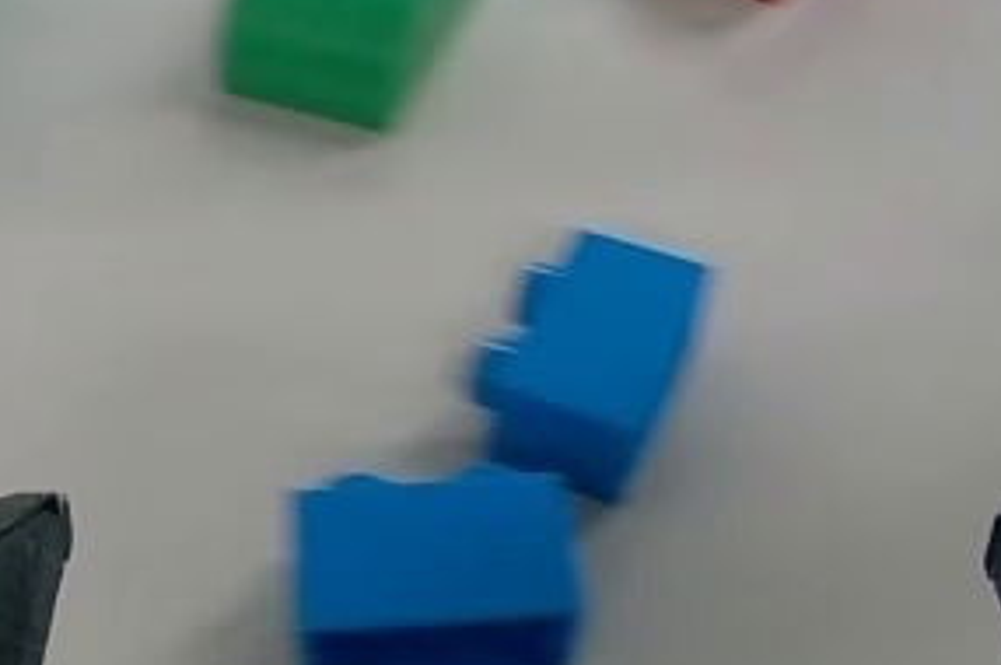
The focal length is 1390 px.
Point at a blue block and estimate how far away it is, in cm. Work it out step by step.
Position in the image: (428, 582)
Endpoints: (300, 590), (576, 569)
Size in pixels = sqrt((576 - 300)**2 + (590 - 569)**2) = 277 px
Actual size ~ 3.1 cm
Depth = focal length * actual size / size in pixels = 1390 * 3.1 / 277 = 15.6 cm
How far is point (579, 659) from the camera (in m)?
0.163
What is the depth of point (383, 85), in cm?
22.1
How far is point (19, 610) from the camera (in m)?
0.092
